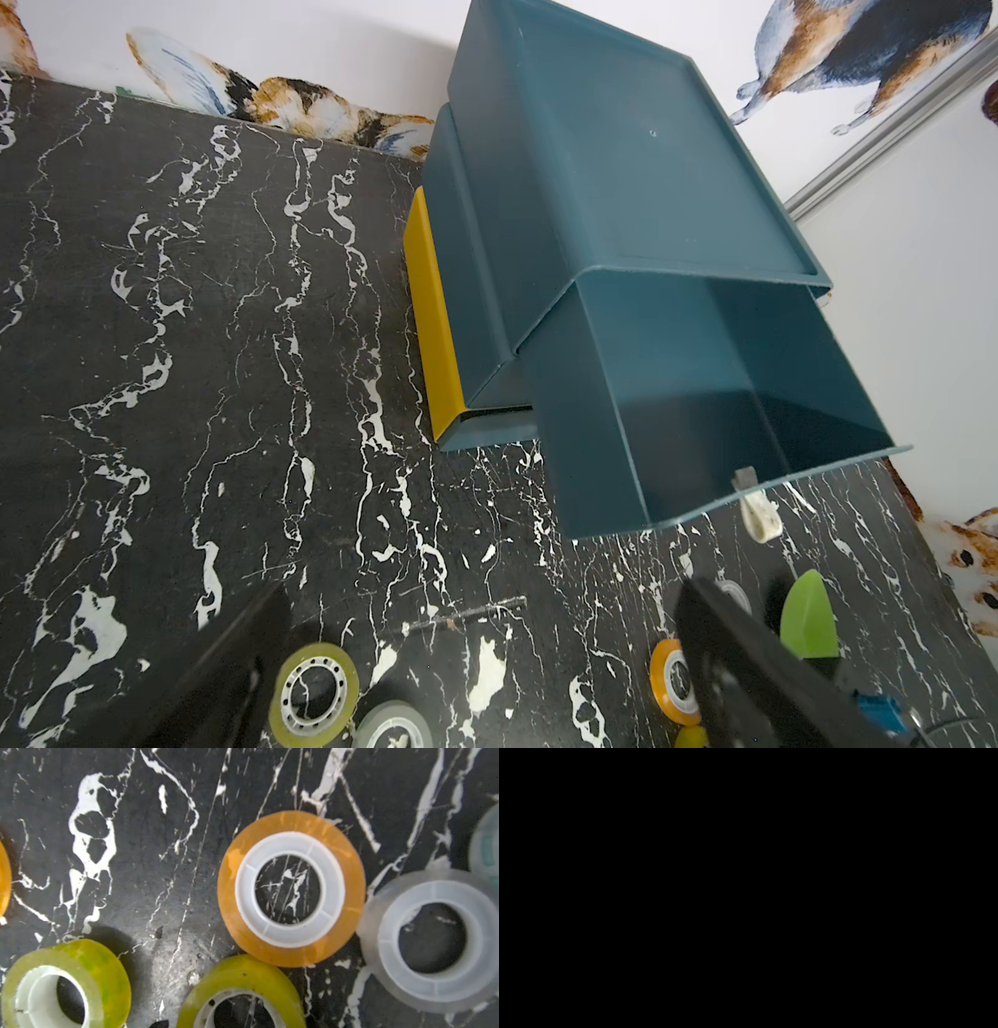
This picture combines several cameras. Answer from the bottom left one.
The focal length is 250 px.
### Quick one: is the orange roll at (290, 822) under 2.3 cm wide?
No.

### How far apart, point to point, are the yellow-green roll at (241, 973) and the orange roll at (290, 822), in centimetres? Leave out the unit.
5

